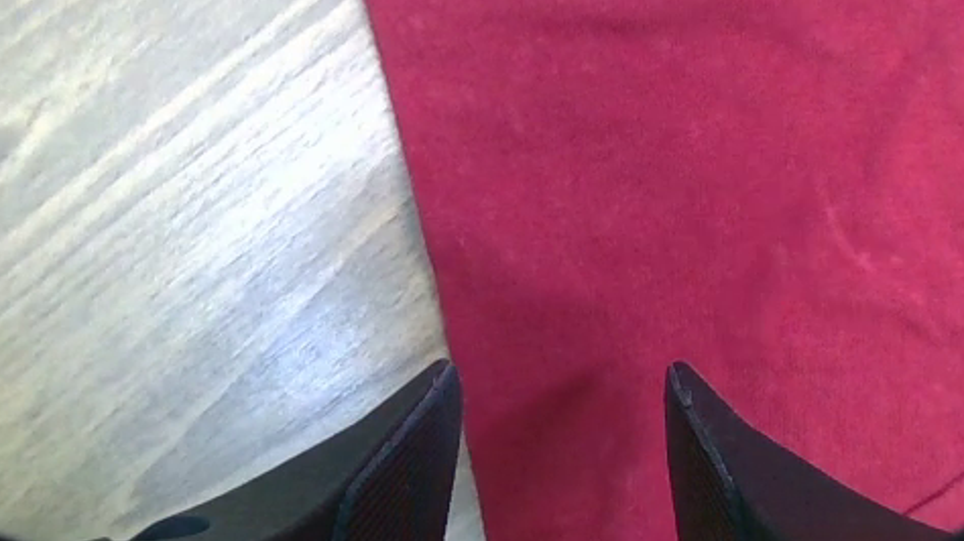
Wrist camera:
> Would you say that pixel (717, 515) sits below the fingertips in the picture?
Yes
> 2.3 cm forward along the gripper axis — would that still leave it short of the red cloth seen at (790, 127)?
Yes
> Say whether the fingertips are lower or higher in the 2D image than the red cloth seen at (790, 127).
Lower
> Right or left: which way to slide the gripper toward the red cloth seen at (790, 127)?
Right
